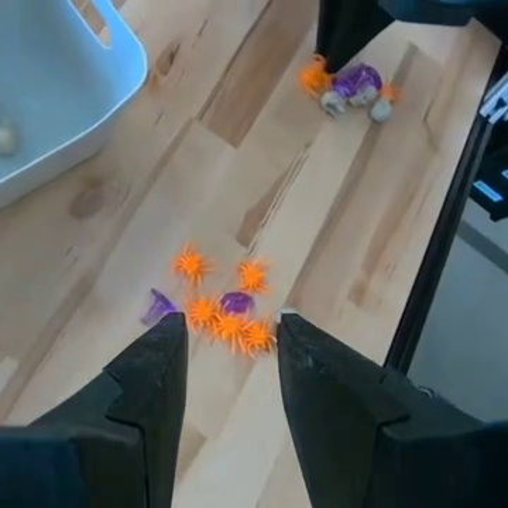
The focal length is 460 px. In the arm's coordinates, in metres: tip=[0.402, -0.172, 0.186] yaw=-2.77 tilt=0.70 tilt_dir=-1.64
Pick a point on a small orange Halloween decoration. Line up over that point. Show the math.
Small orange Halloween decoration: at (253, 268)
Spot straight below the gripper: (108, 366)
Error right in the picture ≈ 0.100 m
Error up in the picture ≈ 0.069 m
Picture right, in the arm's axes = (cos(yaw), sin(yaw)) = (cos(-2.77), sin(-2.77)) = (-0.932, -0.363)
Picture up, in the arm's axes = (-sin(yaw), cos(yaw)) = (0.363, -0.932)
Move = error right × picture right + error up × picture up = 0.100 × (-0.932, -0.363) + 0.069 × (0.363, -0.932) = (-0.068, -0.101) m
New position = tip + move = (0.402, -0.172) + (-0.068, -0.101) = (0.334, -0.273) m
Length of the move = √((-0.068)² + (-0.101)²) = 0.122 m
Already lined up (within 0.02 m)? 0.122 ≥ 0.02, so no
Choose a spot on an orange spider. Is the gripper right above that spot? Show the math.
Orange spider: at (189, 263)
Spot straight below the gripper: (108, 366)
Error right in the picture ≈ 0.052 m
Error up in the picture ≈ 0.070 m
Picture right, in the arm's axes = (cos(yaw), sin(yaw)) = (cos(-2.77), sin(-2.77)) = (-0.932, -0.363)
Picture up, in the arm's axes = (-sin(yaw), cos(yaw)) = (0.363, -0.932)
Move = error right × picture right + error up × picture up = 0.052 × (-0.932, -0.363) + 0.070 × (0.363, -0.932) = (-0.023, -0.084) m
New position = tip + move = (0.402, -0.172) + (-0.023, -0.084) = (0.379, -0.256) m
Length of the move = √((-0.023)² + (-0.084)²) = 0.087 m
Lined up (within 0.02 m)? 0.087 ≥ 0.02, so no
